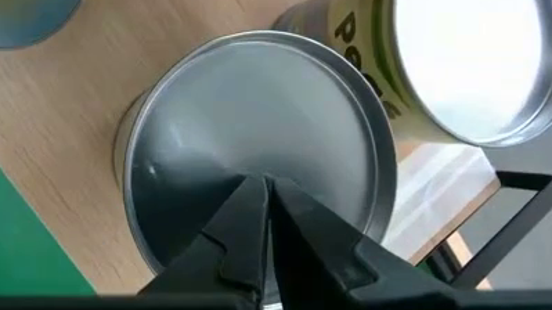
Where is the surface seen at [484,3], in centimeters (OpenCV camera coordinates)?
(5.8, -4.2, 12.8)

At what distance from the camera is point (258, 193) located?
0.319 ft

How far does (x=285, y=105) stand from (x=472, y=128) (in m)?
0.05

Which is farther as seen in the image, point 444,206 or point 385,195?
point 444,206

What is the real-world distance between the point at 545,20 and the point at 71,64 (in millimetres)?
170

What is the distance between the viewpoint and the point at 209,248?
0.235ft

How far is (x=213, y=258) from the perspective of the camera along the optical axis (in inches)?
2.70

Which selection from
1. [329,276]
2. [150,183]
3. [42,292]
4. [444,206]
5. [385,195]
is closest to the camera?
[329,276]

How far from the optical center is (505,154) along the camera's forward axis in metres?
1.44

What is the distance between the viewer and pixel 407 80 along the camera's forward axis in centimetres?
11.8

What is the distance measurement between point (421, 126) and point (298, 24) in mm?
72

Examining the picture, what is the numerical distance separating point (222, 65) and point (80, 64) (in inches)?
3.65

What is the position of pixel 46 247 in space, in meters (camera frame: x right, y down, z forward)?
(-0.159, 0.064, 0.300)

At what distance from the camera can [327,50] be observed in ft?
0.40

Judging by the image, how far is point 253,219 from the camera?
0.08 meters

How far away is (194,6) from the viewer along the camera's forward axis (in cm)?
19.5

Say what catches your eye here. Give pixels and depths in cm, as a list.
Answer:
- can (209,115): 11.7 cm

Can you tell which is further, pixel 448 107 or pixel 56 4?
pixel 56 4
